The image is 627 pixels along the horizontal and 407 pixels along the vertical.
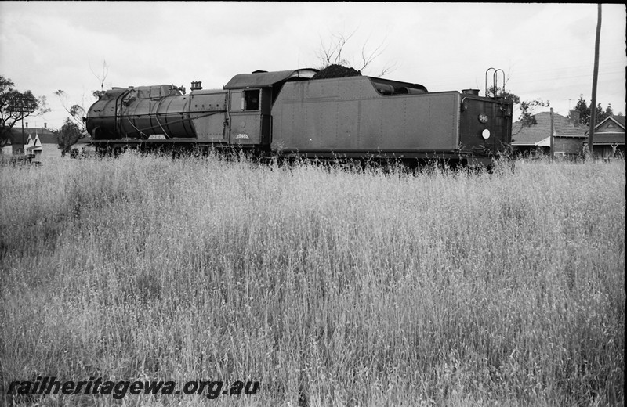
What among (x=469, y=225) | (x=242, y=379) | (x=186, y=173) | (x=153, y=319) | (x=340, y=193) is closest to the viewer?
(x=242, y=379)

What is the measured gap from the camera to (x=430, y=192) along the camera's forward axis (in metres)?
7.34

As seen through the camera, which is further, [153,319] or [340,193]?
[340,193]

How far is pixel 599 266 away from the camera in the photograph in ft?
14.1

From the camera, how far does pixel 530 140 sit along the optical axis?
41.3 metres

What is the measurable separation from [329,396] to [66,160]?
1412 cm

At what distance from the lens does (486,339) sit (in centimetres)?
317

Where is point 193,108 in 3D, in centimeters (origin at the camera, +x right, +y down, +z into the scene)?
(-354, -281, 1422)

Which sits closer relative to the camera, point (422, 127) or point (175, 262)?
point (175, 262)

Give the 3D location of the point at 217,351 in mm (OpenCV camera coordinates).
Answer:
(-621, 960, 3121)

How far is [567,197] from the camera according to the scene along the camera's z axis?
22.5 ft

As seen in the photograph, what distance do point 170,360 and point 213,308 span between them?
2.53 feet

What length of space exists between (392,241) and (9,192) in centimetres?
709

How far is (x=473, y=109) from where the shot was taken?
10.6 metres

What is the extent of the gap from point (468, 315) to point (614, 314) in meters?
0.96

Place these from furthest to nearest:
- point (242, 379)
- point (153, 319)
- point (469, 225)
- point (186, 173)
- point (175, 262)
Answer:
point (186, 173), point (469, 225), point (175, 262), point (153, 319), point (242, 379)

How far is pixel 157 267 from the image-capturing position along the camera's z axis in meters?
4.65

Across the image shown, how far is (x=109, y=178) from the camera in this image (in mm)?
9555

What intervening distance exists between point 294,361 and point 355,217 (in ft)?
10.1

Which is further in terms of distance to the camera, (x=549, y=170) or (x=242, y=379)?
(x=549, y=170)

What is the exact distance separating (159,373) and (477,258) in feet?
9.56

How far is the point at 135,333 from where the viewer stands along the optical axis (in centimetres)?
337

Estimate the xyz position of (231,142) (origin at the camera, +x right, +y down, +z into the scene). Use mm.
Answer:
(-2225, -1650, 13109)
